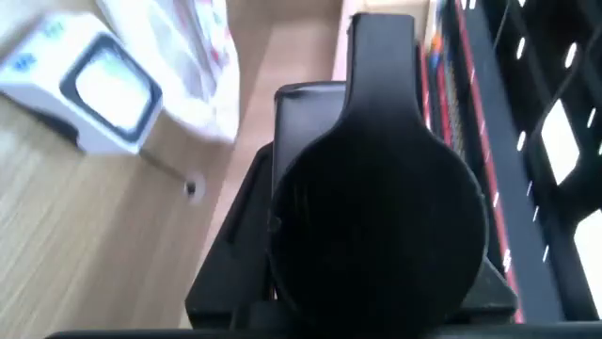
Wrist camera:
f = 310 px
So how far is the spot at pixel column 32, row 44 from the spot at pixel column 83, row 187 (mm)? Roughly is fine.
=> 148
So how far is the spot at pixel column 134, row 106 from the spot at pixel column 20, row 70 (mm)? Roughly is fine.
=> 93
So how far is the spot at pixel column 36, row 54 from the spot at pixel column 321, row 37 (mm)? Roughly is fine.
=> 662
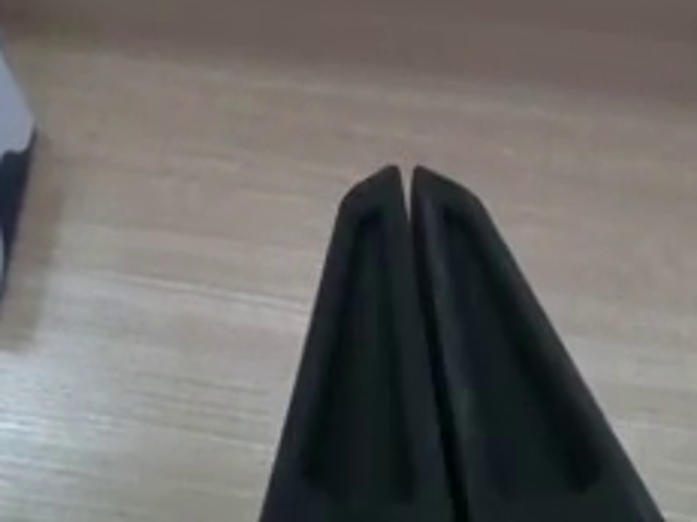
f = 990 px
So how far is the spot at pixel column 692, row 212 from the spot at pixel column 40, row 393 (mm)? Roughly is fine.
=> 311
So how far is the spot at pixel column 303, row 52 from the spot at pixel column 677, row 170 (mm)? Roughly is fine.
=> 198
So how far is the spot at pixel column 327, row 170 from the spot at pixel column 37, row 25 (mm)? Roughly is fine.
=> 183
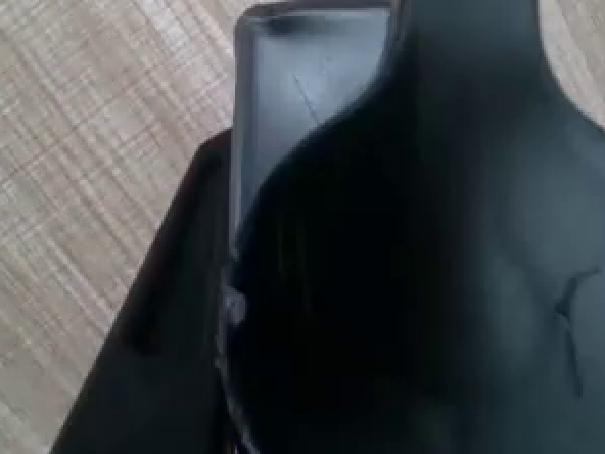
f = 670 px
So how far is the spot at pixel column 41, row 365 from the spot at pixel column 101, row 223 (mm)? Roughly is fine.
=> 42
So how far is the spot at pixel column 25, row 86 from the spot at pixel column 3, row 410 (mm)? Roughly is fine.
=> 87
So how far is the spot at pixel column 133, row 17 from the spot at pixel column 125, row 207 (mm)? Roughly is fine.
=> 48
